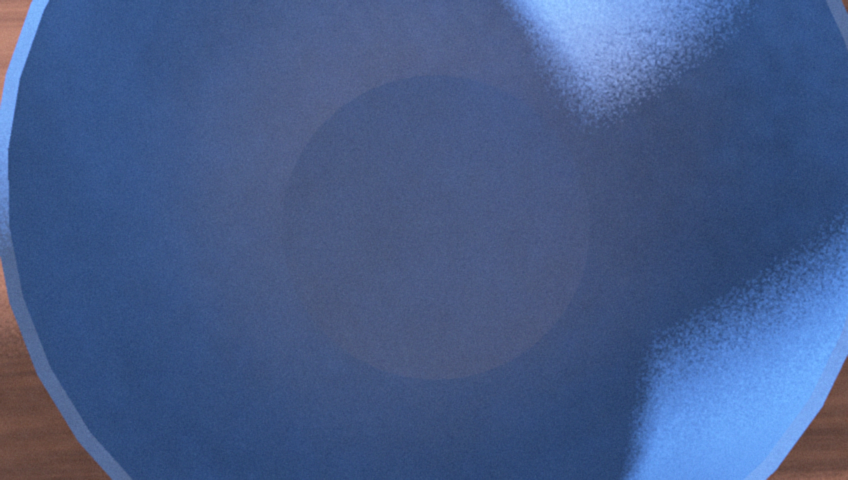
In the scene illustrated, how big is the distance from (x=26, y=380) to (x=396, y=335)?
0.090 metres

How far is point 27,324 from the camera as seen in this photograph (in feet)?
1.392

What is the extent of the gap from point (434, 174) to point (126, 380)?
3.74 inches

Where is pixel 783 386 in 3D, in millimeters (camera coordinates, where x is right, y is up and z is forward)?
(77, -31, 441)

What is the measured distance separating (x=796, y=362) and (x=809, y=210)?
1.44 inches

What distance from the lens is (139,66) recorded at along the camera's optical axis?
1.560 feet

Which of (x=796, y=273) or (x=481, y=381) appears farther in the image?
(x=481, y=381)

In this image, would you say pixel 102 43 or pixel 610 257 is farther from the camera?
pixel 610 257

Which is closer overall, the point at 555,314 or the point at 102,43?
the point at 102,43

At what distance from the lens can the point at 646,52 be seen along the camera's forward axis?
0.492 m

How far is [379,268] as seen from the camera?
499 millimetres

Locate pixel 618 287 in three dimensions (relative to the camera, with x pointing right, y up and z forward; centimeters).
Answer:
(4.7, -1.1, 49.5)

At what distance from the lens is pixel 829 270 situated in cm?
44.4

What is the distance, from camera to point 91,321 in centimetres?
45.6

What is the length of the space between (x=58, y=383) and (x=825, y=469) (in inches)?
7.38

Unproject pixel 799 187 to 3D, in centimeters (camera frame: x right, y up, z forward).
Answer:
(8.4, 1.2, 46.1)

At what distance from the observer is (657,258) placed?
493 millimetres

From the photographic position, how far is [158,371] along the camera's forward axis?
468mm

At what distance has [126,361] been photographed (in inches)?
18.11

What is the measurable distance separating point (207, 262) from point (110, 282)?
0.104 ft

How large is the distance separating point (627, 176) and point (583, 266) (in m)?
0.024
